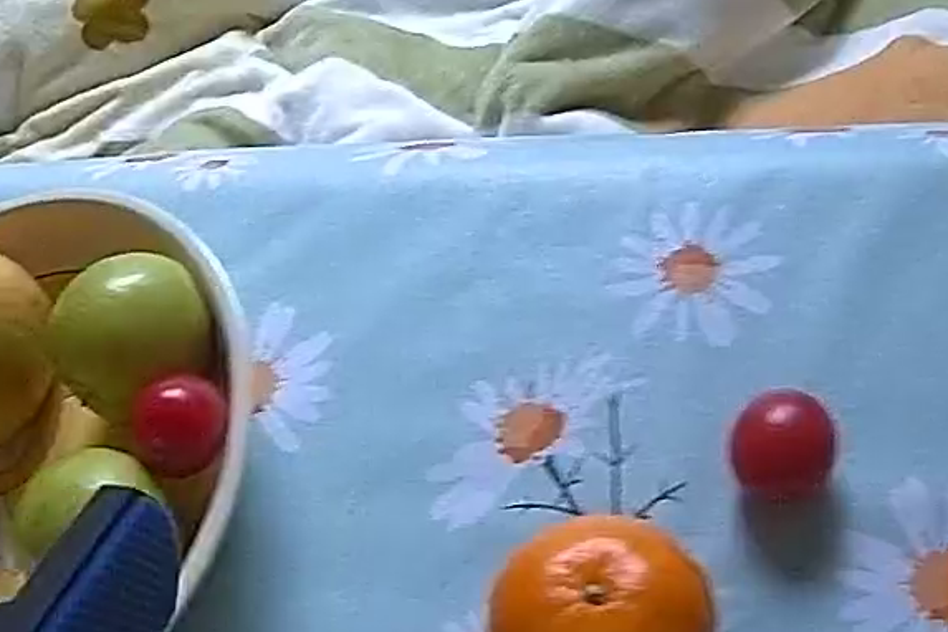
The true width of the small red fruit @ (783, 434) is 0.030 m.
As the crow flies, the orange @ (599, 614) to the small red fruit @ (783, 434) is 0.075 m.
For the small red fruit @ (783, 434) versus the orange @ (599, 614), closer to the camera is the orange.
